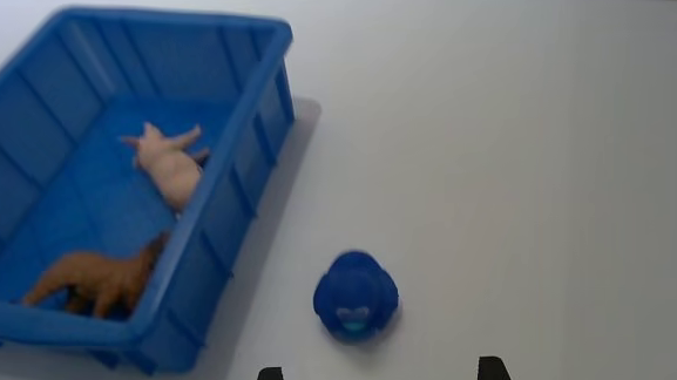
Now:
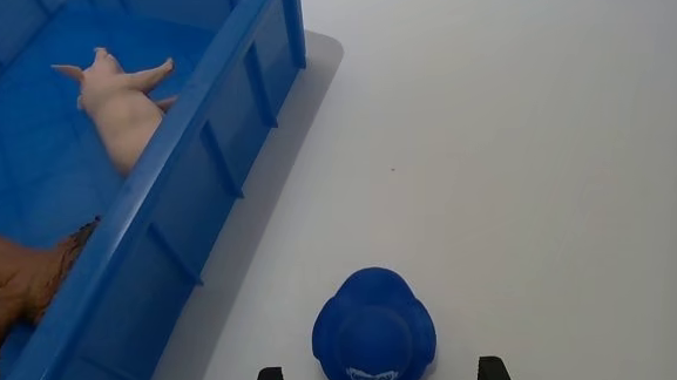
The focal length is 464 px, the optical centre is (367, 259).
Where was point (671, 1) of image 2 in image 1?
[565, 49]
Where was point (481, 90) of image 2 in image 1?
[425, 127]
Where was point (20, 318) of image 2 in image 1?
[117, 303]
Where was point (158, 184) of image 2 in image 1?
[207, 202]
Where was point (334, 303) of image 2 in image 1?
[327, 276]
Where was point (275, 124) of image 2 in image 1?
[275, 164]
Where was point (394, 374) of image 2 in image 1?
[367, 311]
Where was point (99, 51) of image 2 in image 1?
[146, 124]
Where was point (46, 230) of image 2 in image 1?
[119, 252]
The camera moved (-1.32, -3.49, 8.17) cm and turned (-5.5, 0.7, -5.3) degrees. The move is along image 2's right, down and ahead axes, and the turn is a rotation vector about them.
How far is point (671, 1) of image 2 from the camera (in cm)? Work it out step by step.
In image 1: (565, 49)
Lens distortion: small
With the camera's turn undone = (565, 49) rotated by (5.5, -0.7, 5.3) degrees = (589, 14)
Shift in x = 589 - 671 = -82 px
Pixels from centre = 589 - 367 = 222 px
Depth = (focal length × move right - pixels from centre × move ahead) / shift = (464 × (-1.32) - 222 × 8.17) / (-82) = (-612.48 - 1813.74) / (-82) = -2426.22 / (-82) = 29.6 cm
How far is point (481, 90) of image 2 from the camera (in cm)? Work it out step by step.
In image 1: (425, 127)
Lens distortion: small
With the camera's turn undone = (425, 127) rotated by (5.5, -0.7, 5.3) degrees = (435, 84)
Shift in x = 435 - 481 = -46 px
Pixels from centre = 435 - 367 = 68 px
Depth = (focal length × move right - pixels from centre × move ahead) / shift = (464 × (-1.32) - 68 × 8.17) / (-46) = (-612.48 - 555.56) / (-46) = -1168.04 / (-46) = 25.4 cm
